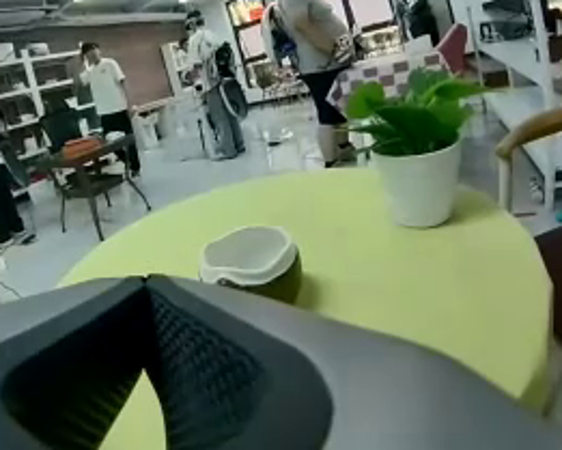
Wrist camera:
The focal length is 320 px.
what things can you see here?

there's a round yellow-green table, a plant in a white pot, a small white and dark bowl-like container, some shelves, chairs and a few people.

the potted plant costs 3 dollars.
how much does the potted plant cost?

3 dollars

Which is at less depth: the potted plant at <418, 141> or pixel <237, 46>?

potted plant at <418, 141>

What's the camera depth reading for pixel <339, 162>? (Unit: feet)

7.9

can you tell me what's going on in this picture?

a gripper is reaching over a round yellow-green table with a potted plant and a small container on it, while a few people stand around the room behind.

Pixel <369, 261> — depth? (Unit: feet)

1.2

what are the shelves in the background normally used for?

they're normally used for storing or displaying things.

Pixel <246, 209> further away than the white cup at <253, 259>?

Yes

